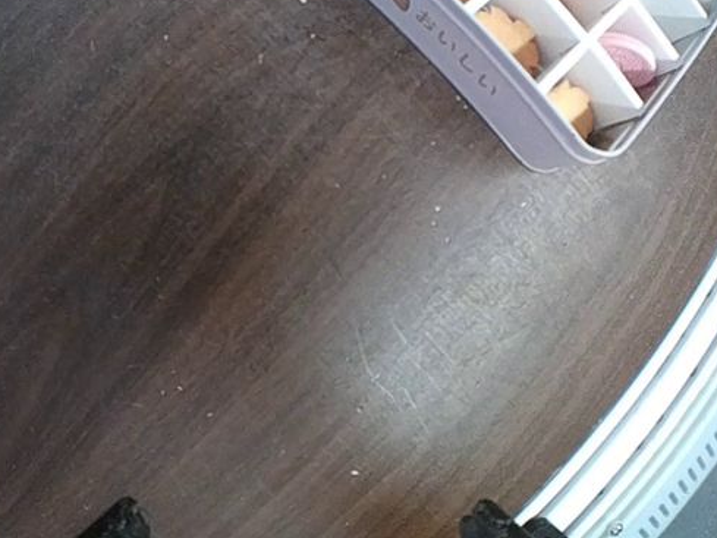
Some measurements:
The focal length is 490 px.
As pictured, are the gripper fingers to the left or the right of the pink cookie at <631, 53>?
left
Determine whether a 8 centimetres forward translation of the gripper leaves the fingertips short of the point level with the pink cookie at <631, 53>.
yes
